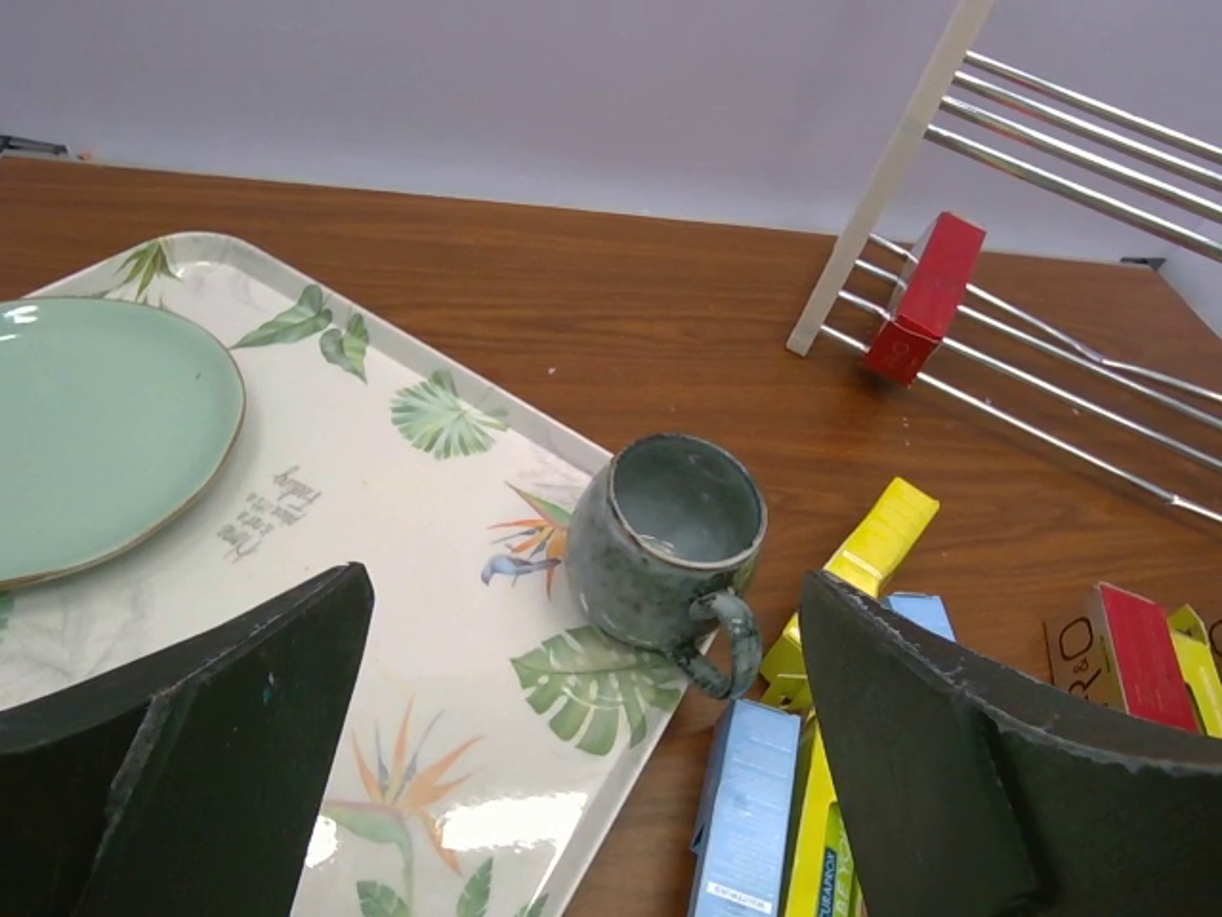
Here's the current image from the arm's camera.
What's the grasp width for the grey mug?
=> approximately 91 mm
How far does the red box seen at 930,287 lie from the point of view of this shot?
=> approximately 549 mm
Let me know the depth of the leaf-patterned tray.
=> approximately 349 mm
